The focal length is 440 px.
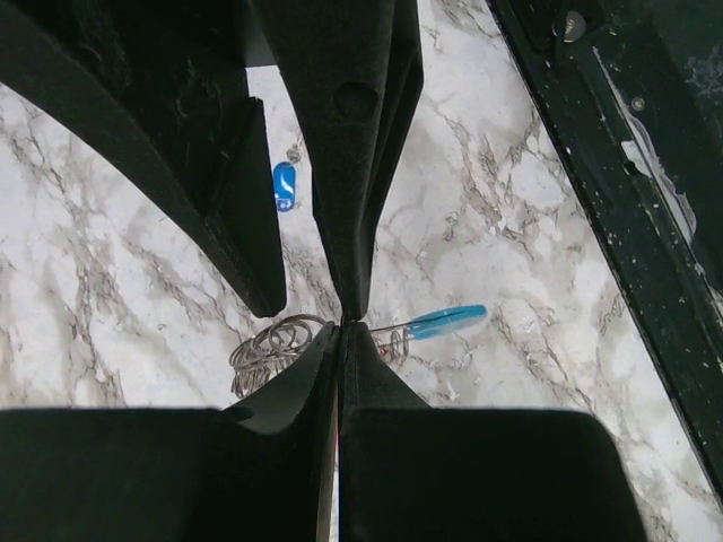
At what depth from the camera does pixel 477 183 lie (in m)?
0.42

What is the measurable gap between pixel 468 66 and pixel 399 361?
292 millimetres

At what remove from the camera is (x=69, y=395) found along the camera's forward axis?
43.9cm

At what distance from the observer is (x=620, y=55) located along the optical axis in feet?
1.35

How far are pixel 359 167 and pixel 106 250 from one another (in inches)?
17.37

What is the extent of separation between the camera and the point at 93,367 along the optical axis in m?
0.44

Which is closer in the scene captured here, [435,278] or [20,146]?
[435,278]

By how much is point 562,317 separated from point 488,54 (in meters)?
0.26

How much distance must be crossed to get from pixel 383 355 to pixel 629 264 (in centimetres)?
24.0

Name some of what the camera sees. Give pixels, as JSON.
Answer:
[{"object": "keyring", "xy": [277, 343]}]

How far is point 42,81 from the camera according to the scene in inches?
3.00

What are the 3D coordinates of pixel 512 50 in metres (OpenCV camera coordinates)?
(0.142, -0.220, 0.426)

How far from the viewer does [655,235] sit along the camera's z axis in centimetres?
40.1

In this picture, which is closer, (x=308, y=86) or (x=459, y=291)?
(x=308, y=86)

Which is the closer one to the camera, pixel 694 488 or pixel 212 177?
pixel 212 177

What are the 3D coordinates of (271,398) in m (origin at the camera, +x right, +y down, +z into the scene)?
(-0.018, 0.023, 0.084)

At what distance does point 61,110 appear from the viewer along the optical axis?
82 mm

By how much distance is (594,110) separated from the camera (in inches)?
16.30
